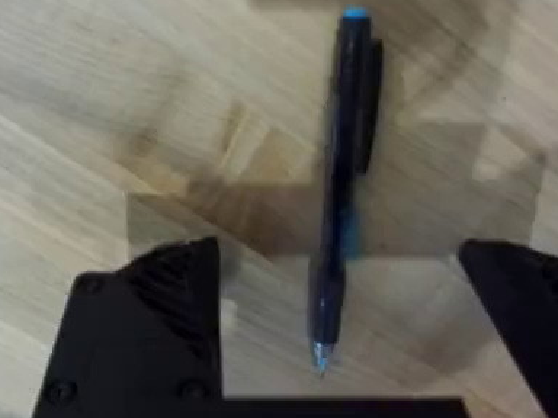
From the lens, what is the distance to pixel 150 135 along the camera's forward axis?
191mm

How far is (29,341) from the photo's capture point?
0.223 meters

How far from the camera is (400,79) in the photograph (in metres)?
0.191

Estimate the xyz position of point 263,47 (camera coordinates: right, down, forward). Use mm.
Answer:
(-6, -56, 183)

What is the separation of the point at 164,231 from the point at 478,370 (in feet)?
0.496

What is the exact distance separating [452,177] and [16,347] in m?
0.195

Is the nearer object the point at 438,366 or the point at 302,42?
the point at 302,42

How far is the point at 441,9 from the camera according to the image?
183mm

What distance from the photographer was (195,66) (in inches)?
7.22

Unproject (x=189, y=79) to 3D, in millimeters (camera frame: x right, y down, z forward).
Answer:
(-32, -46, 185)

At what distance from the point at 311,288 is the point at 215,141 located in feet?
0.242

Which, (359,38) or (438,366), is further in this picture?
(438,366)

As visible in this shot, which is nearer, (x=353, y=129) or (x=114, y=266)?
(x=353, y=129)

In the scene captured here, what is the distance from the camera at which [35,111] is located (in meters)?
0.185

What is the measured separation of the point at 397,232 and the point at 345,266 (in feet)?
0.080

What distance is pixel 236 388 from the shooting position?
240 mm

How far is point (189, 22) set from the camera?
0.178 meters
